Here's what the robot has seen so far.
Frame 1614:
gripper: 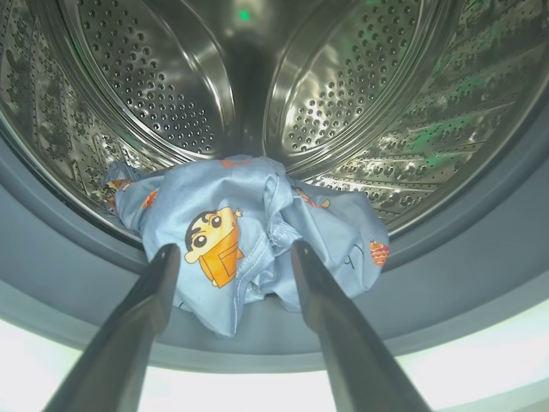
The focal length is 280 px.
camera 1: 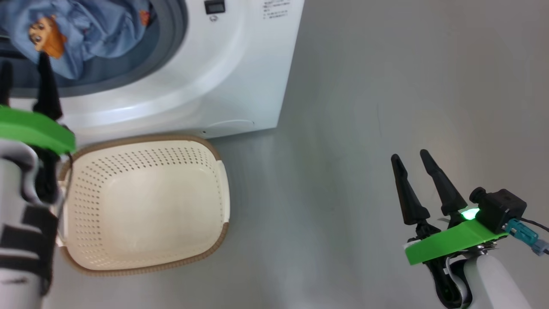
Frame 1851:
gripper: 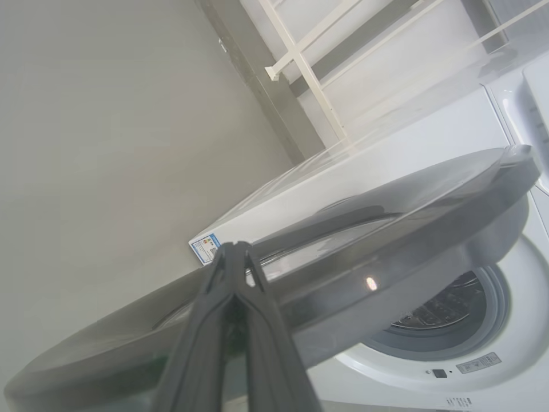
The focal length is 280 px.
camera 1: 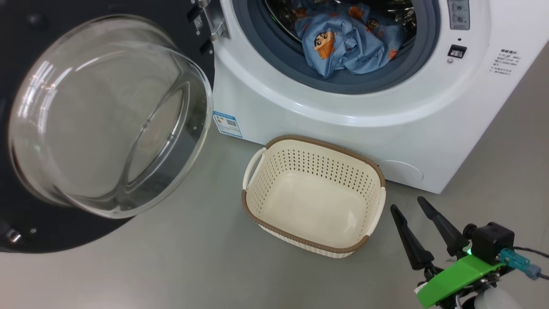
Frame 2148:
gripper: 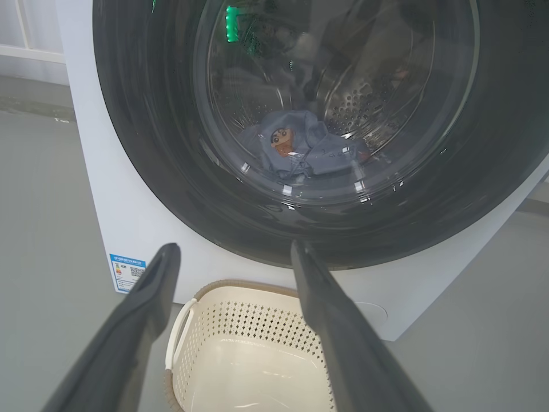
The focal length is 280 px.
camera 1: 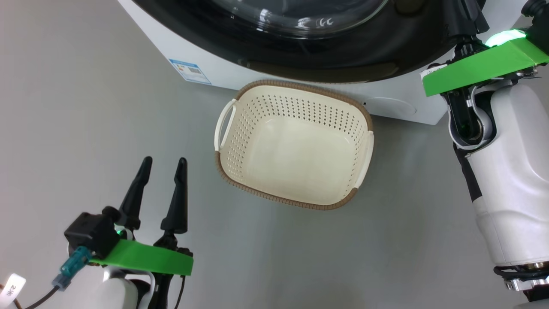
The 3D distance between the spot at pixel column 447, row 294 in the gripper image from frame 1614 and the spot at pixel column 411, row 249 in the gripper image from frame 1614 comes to 4.0 cm.
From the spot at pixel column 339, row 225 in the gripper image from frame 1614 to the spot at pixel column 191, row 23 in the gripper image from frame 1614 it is 27.3 cm.
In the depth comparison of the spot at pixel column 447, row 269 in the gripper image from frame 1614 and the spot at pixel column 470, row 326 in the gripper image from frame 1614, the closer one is the spot at pixel column 470, row 326 in the gripper image from frame 1614.
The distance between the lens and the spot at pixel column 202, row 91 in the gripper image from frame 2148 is 30.1 cm.
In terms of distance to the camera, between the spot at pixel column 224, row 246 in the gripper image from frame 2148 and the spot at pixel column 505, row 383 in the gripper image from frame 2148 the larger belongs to the spot at pixel column 505, row 383 in the gripper image from frame 2148.
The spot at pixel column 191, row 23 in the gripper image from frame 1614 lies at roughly 28.9 cm from the camera.
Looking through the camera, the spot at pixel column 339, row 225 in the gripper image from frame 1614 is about 17.2 cm away.
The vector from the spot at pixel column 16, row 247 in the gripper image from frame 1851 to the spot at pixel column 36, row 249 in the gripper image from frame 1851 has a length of 3.2 cm.
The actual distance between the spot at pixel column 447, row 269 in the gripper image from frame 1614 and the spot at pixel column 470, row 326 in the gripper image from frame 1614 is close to 3.4 cm.
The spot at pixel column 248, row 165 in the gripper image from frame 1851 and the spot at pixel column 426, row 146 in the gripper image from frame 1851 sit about 64.4 cm from each other.
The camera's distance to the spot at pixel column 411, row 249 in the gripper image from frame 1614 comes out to 19.3 cm.
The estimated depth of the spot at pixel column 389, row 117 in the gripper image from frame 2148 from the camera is 35.6 cm.
